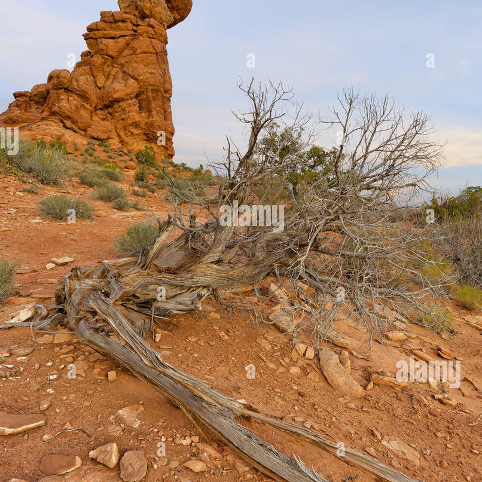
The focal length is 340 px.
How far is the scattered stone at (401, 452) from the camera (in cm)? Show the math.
Edge pixels: (381, 440), (420, 463)
True span: about 34.7 cm
Span in the image = sqrt((420 - 381)^2 + (463 - 440)^2) = 45 px
Depth = focal length * true span / span in the image = 340 * 34.7 / 45 = 262.2 cm
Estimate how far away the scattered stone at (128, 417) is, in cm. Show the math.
Edge pixels: (117, 411), (143, 411)
True span: about 18.0 cm
Span in the image = 143 - 117 = 26 px
Depth = focal length * true span / span in the image = 340 * 18.0 / 26 = 235.4 cm
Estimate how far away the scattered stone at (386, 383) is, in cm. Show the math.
Edge pixels: (370, 378), (407, 386)
True span: about 38.0 cm
Span in the image = sqrt((407 - 370)^2 + (386 - 378)^2) = 38 px
Depth = focal length * true span / span in the image = 340 * 38.0 / 38 = 340.0 cm
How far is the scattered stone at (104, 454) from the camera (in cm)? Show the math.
Edge pixels: (89, 455), (119, 455)
True span: about 18.0 cm
Span in the image = 119 - 89 = 30 px
Depth = focal length * true span / span in the image = 340 * 18.0 / 30 = 204.0 cm
